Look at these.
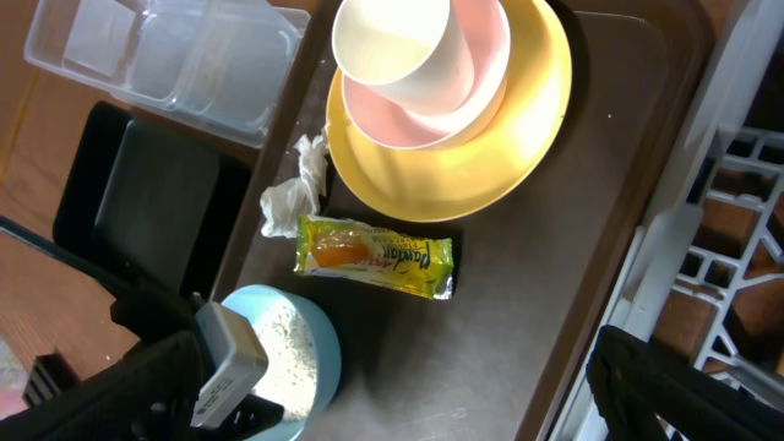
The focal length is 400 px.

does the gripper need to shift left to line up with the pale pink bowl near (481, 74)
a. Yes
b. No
b
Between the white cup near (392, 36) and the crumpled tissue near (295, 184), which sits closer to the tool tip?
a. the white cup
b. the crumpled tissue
a
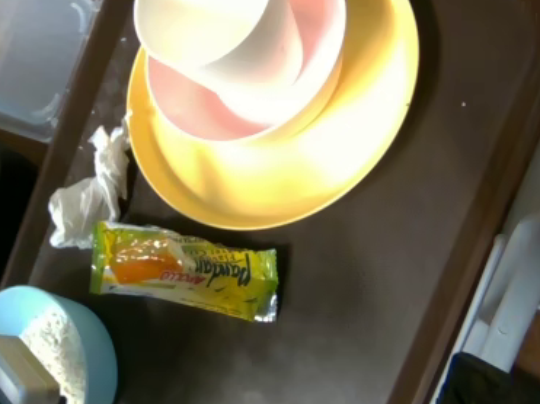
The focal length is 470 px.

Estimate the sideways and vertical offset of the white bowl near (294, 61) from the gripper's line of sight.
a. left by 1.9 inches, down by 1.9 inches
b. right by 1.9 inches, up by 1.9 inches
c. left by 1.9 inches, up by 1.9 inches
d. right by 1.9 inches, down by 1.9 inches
b
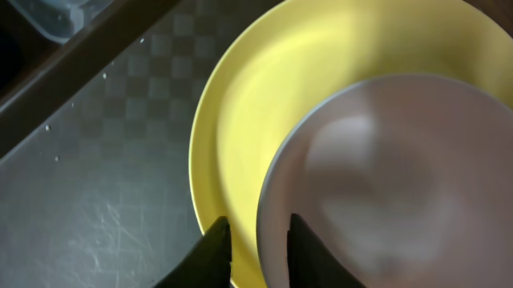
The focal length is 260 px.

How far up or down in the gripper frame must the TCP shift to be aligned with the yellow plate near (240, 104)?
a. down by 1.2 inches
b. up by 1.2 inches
b
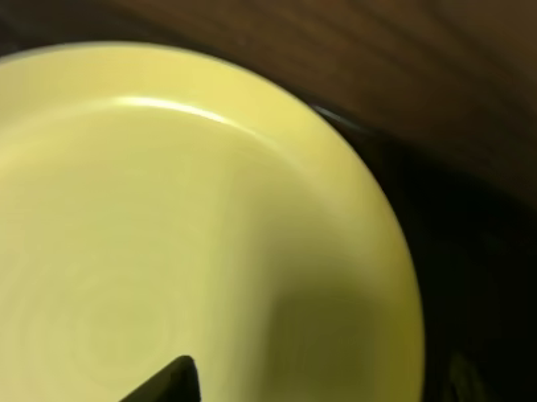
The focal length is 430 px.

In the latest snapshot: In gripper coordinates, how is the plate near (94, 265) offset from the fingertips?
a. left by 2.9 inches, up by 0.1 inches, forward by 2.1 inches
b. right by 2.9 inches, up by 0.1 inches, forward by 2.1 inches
a
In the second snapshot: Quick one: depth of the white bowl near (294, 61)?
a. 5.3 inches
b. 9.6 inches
b
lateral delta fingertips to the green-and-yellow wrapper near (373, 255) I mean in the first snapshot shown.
left by 0.5 inches
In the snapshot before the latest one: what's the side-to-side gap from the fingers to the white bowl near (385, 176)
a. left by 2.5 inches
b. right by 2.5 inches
b
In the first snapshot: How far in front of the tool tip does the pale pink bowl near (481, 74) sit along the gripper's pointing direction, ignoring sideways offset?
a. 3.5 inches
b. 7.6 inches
b
